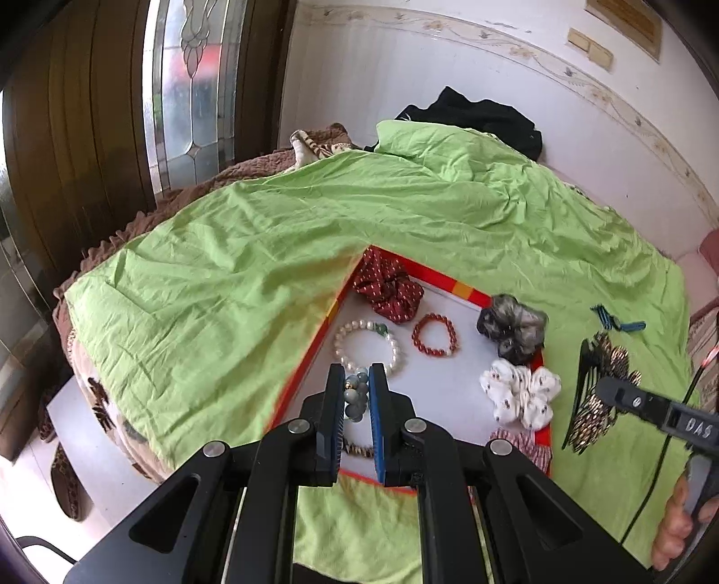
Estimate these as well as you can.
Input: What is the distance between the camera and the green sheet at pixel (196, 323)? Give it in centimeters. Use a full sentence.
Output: The distance from the camera to the green sheet at pixel (196, 323) is 24.7 centimeters.
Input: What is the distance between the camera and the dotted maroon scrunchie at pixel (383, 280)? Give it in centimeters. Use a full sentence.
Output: The distance from the camera to the dotted maroon scrunchie at pixel (383, 280) is 30.9 centimeters.
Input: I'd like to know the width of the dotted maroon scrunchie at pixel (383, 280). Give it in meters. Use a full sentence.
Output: The dotted maroon scrunchie at pixel (383, 280) is approximately 0.078 meters in width.
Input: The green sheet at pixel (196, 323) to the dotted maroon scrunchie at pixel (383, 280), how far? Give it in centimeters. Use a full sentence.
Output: distance from the green sheet at pixel (196, 323) to the dotted maroon scrunchie at pixel (383, 280) is roughly 20.8 centimeters
